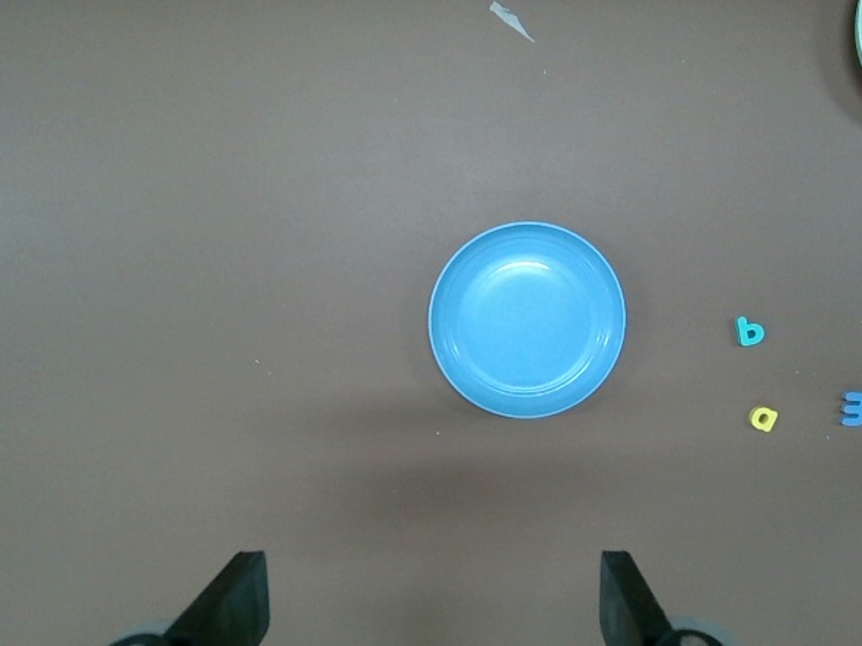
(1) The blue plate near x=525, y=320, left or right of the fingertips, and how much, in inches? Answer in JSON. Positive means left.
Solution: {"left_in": -2.6}
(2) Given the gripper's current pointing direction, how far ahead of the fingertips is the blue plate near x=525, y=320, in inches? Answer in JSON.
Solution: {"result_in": 16.7}
